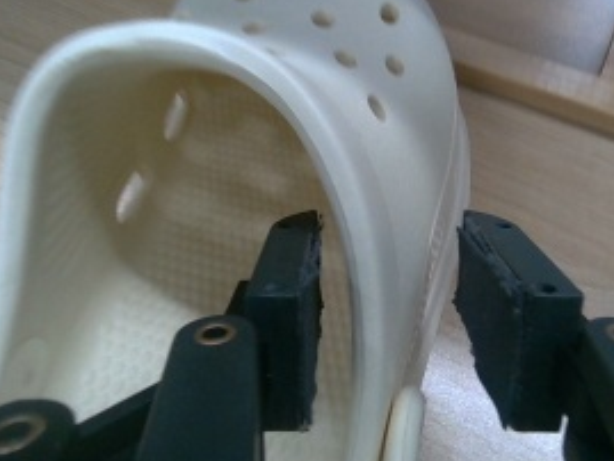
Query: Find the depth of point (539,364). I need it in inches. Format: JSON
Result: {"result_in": 2.8}
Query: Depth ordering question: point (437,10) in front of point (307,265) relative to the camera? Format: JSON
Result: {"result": false}
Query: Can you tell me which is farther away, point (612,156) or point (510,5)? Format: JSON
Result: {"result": "point (510,5)"}
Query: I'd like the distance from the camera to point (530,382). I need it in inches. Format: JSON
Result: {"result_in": 2.8}
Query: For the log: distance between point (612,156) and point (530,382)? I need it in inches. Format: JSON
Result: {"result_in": 6.0}
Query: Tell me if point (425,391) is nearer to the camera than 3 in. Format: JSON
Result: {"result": false}
